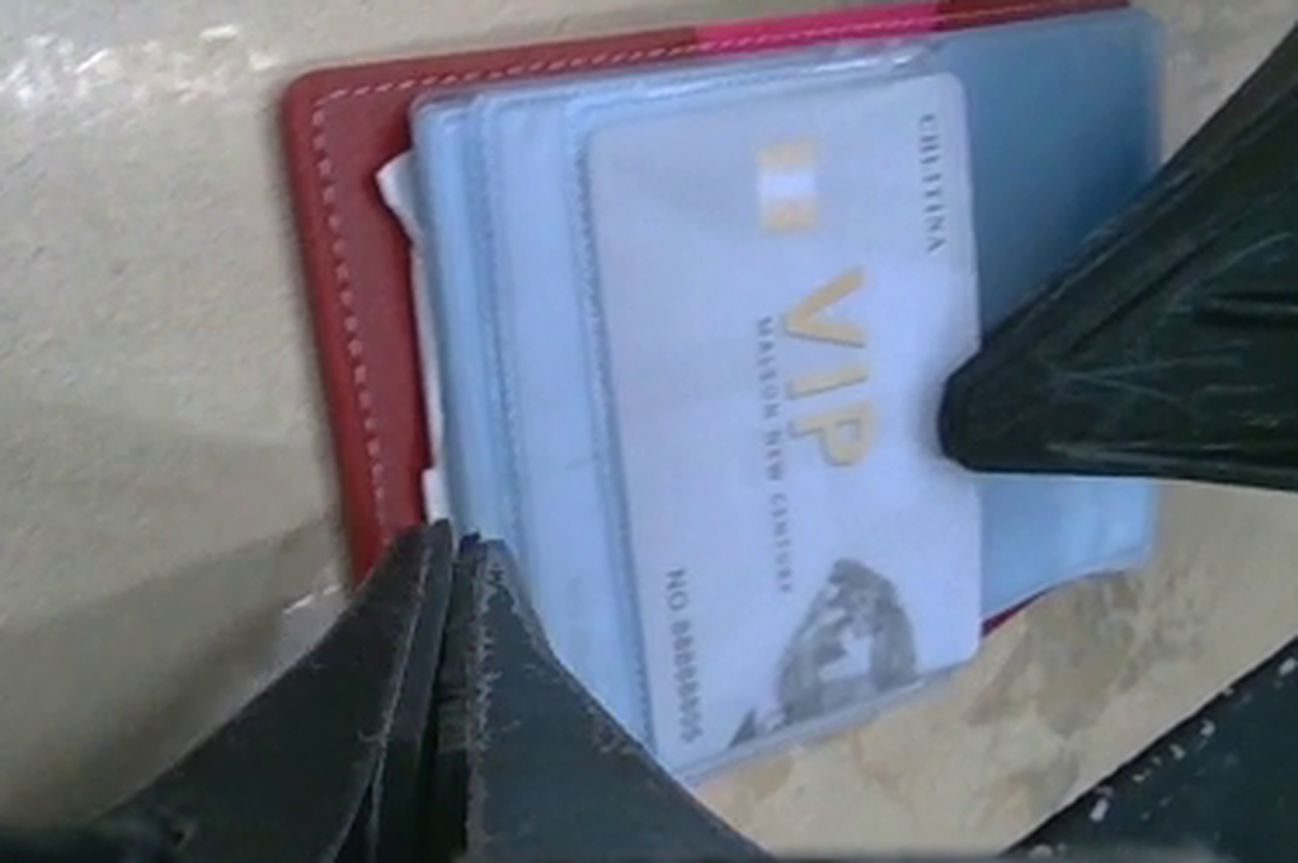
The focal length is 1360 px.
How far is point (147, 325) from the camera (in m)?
0.143
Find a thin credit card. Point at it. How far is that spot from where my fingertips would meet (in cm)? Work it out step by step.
Where the fingertips would meet: at (451, 566), depth ~ 14.8 cm
Thin credit card: at (788, 241), depth ~ 17.1 cm
Forward = object depth - fingertip depth = 17.1 - 14.8 = 2.3 cm
Right of the fingertips ~ 4.1 cm
Down from the fingertips ~ -3.7 cm
Straight-line distance = sqrt(forward**2 + right**2 + down**2) = sqrt(2.3**2 + 4.1**2 + (-3.7)**2) = 6.0 cm
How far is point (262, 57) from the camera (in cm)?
15.0
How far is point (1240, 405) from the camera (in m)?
0.175
